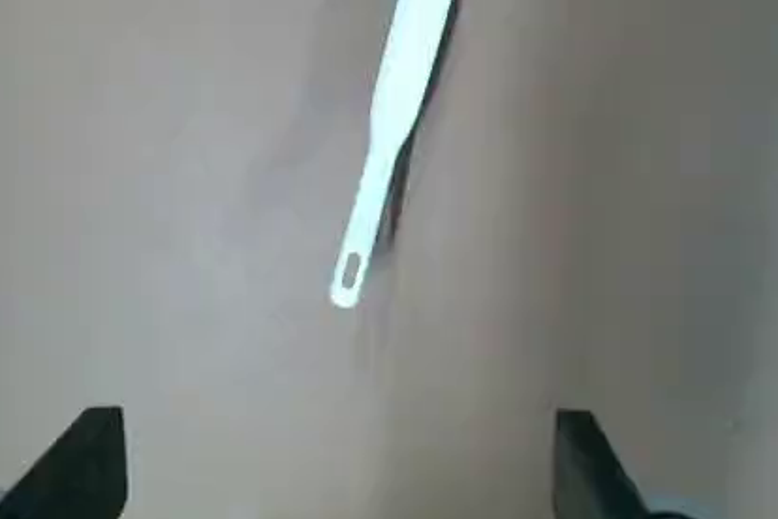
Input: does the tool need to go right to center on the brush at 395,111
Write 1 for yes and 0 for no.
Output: 1
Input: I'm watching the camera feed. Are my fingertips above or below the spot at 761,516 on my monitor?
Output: above
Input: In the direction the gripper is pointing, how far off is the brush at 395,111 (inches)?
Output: approx. 16.9 inches
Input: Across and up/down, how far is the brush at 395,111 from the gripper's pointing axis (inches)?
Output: right 0.4 inches, up 2.1 inches
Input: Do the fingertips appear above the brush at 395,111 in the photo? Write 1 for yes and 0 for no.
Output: 0
